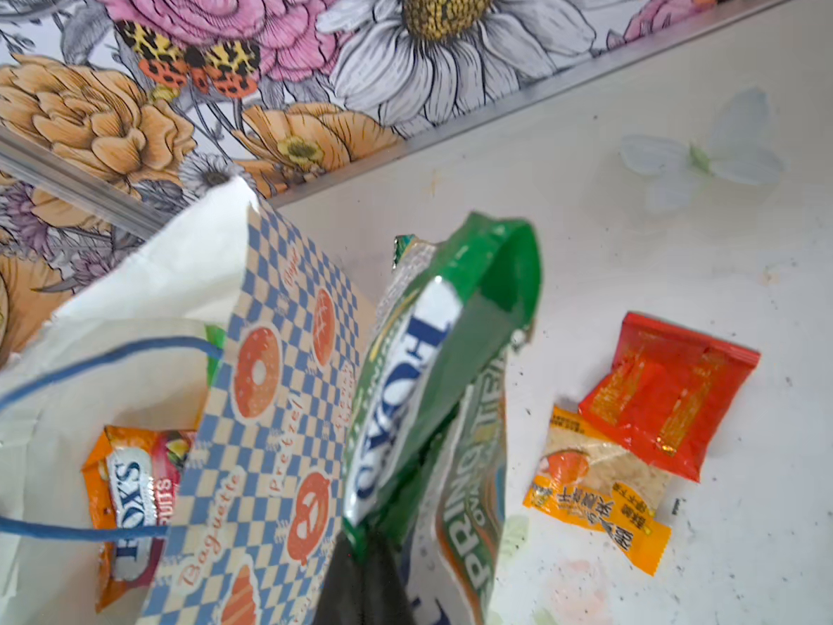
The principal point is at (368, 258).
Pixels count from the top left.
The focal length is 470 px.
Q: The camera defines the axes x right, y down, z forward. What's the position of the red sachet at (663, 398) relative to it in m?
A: [0.204, 0.066, 0.319]
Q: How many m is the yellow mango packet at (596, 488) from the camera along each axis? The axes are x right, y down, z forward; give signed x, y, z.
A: [0.168, 0.130, 0.337]
